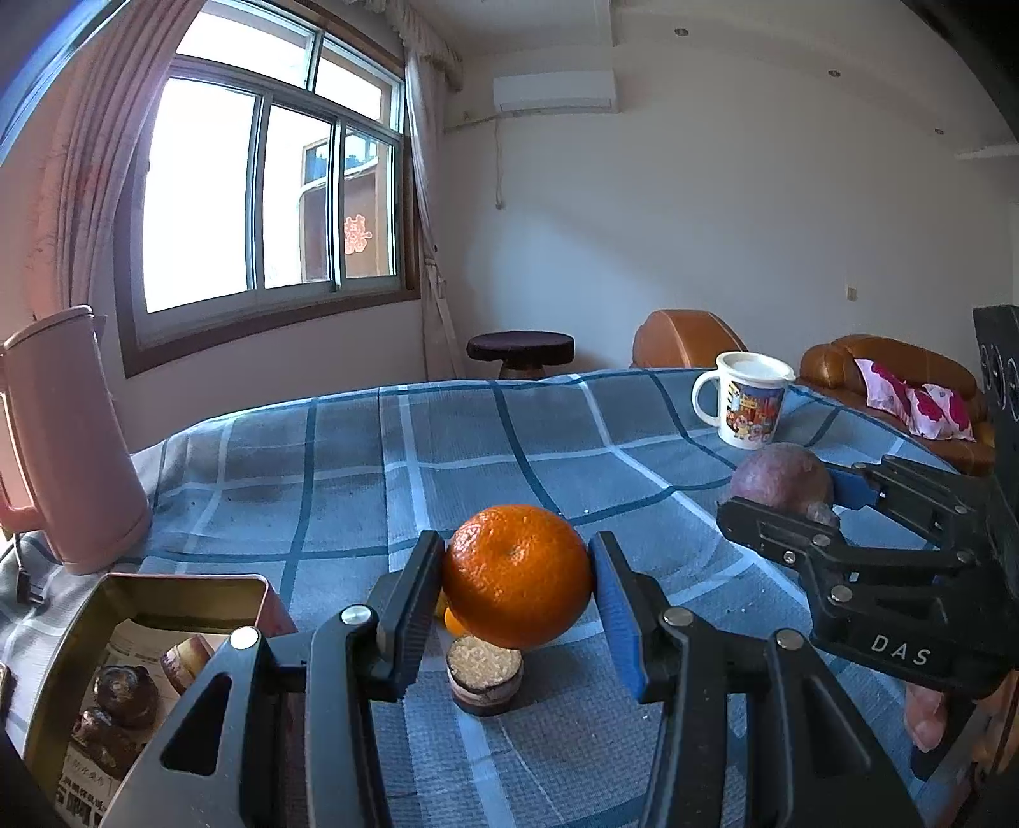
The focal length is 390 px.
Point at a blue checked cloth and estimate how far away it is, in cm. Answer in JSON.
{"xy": [316, 495], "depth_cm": 31.3}
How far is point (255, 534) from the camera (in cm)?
26.2
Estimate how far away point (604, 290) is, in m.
2.311
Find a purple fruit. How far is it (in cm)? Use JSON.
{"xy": [783, 476], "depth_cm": 12.3}
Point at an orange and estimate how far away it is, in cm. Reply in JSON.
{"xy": [518, 579], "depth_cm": 9.9}
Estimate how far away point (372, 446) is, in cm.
36.3
